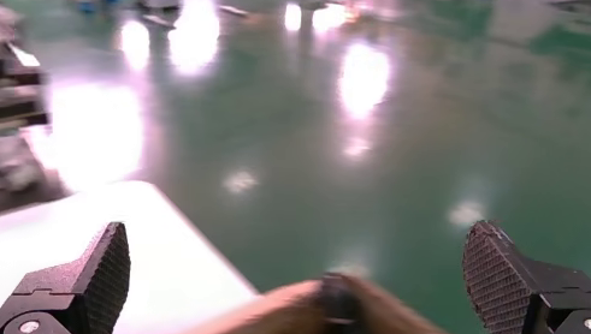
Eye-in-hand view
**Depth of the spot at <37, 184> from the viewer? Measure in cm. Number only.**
157.6

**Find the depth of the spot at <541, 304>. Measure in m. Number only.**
0.113

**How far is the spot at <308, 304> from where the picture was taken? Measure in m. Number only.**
0.469

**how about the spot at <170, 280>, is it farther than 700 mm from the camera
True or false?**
true

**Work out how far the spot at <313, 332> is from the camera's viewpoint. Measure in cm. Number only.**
47.3

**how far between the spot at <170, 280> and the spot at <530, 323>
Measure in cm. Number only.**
80.3

